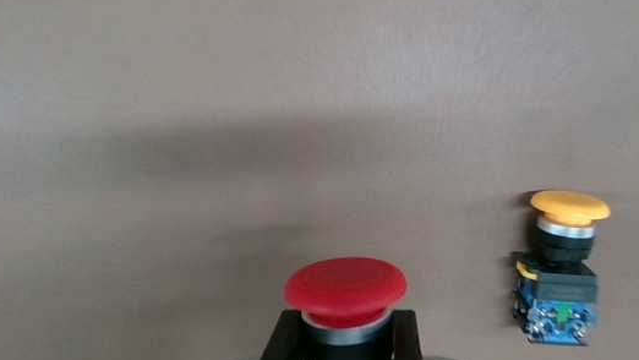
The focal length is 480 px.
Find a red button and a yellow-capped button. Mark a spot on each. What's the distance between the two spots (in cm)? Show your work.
Red button: pixel (344, 293), depth ≈ 14.1 cm
Yellow-capped button: pixel (564, 207), depth ≈ 23.2 cm
Gap across the image ≈ 10.3 cm
Depth gap = 23.2 - 14.1 = 9.1 cm
Total distance = √(gap across the image² + depth gap²) = √(10.3² + 9.1²) = 13.7 cm
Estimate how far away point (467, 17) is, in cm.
24.3
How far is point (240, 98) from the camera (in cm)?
24.3
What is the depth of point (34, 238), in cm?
24.8
